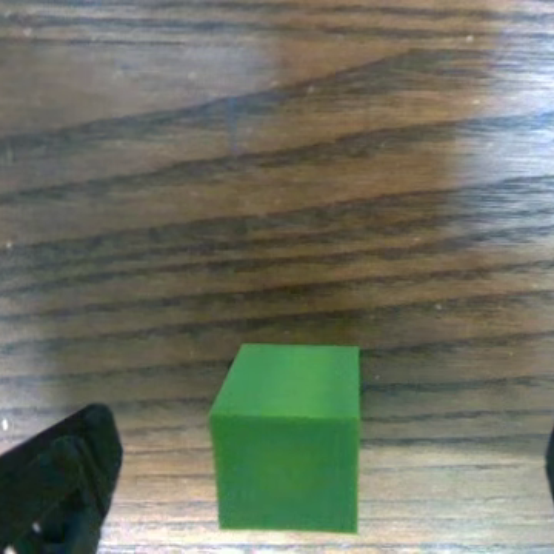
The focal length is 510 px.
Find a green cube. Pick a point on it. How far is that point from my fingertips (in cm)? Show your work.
Where the fingertips would meet: at (331, 437), depth ~ 9.9 cm
Green cube: at (288, 436), depth ~ 8.6 cm
Ahead = object depth - fingertip depth = 8.6 - 9.9 = -1.3 cm
Right of the fingertips ~ -0.7 cm
Down from the fingertips ~ -0.4 cm
Distance = sqrt(ahead**2 + right**2 + down**2) = sqrt((-1.3)**2 + (-0.7)**2 + (-0.4)**2) = 1.5 cm
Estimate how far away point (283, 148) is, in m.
0.10
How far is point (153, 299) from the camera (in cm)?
10.7
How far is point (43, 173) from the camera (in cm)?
9.9
